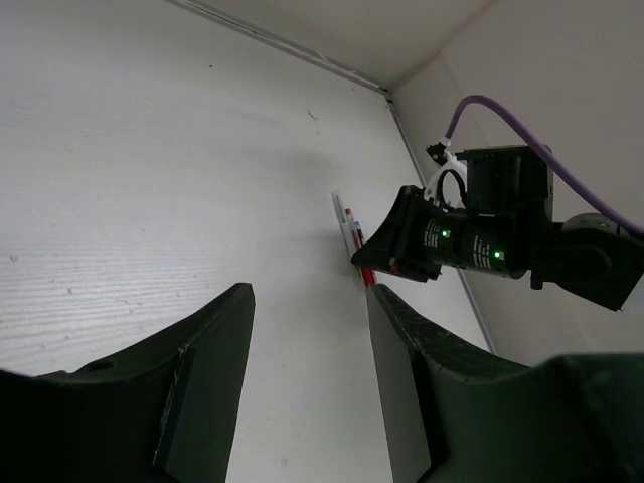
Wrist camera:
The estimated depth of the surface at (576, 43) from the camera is 64 cm.
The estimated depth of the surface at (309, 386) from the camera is 40 cm.
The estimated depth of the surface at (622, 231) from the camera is 31 cm.
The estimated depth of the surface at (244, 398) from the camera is 34 cm.
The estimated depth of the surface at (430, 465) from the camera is 7 cm.
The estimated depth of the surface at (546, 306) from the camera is 69 cm.
